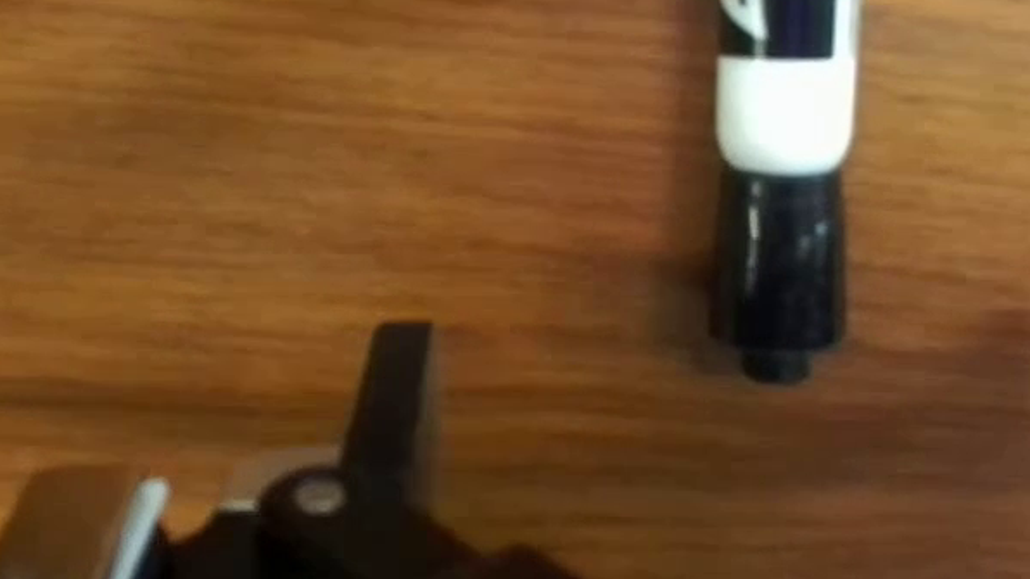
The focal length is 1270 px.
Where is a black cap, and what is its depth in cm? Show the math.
Position in the image: (776, 279)
Edges: (774, 383), (784, 177)
Span in pixels = √((784 - 774)² + (383 - 177)²) = 206 px
Physical span ≈ 2.9 cm
Depth = focal length × physical span / span in pixels = 1270 × 2.9 / 206 = 17.9 cm
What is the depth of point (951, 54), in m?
0.174
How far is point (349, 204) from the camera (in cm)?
18.0
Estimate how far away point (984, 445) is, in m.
0.187
